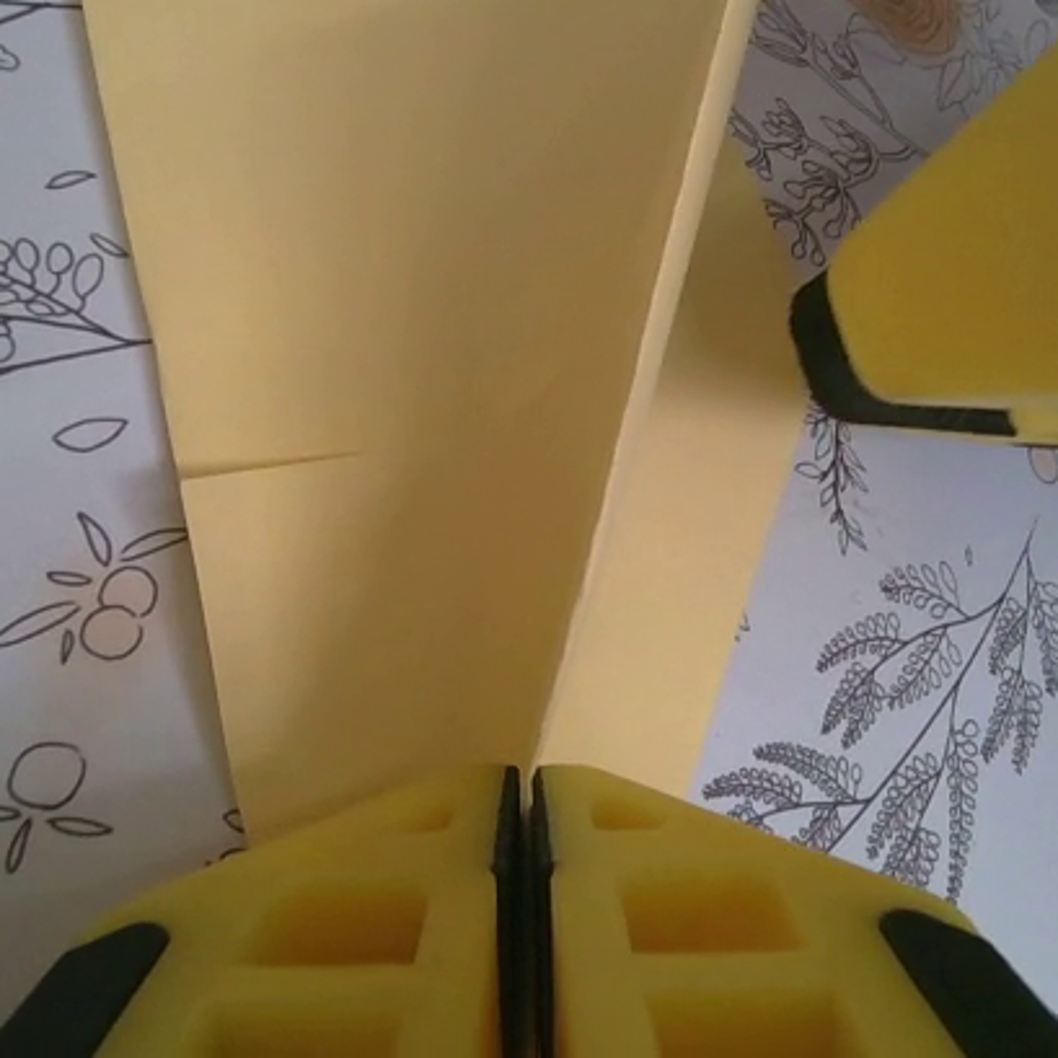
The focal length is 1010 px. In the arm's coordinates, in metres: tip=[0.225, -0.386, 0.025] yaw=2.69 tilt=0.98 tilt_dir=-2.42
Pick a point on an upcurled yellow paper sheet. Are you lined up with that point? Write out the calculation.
Upcurled yellow paper sheet: at (420, 55)
Going straight down, the gripper lands at: (479, 814)
Gap right in the image ≈ -0.011 m
Gap up in the image ≈ 0.090 m
Image right, in the arm's axes = (cos(yaw), sin(yaw)) = (cos(2.69), sin(2.69)) = (-0.900, 0.436)
Image up, in the arm's axes = (-sin(yaw), cos(yaw)) = (-0.436, -0.900)
Move = gap right · image right + gap up · image up = -0.011 · (-0.900, 0.436) + 0.090 · (-0.436, -0.900) = (-0.029, -0.086) m
New position = tip + move = (0.225, -0.386) + (-0.029, -0.086) = (0.196, -0.472) m
Distance to move = √((-0.029)² + (-0.086)²) = 0.091 m
Lined up (within 0.02 m)? 0.091 ≥ 0.02, so no
